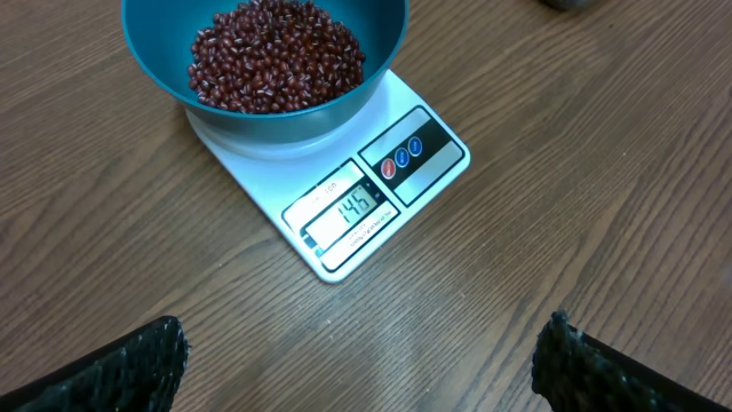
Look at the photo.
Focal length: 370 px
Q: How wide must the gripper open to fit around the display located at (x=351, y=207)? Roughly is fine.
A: 2 cm.
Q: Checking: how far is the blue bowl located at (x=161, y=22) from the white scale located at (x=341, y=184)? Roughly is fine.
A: 16 cm.
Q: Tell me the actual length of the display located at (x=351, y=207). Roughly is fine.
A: 5 cm.
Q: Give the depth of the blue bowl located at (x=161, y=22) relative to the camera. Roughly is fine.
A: 24 cm.
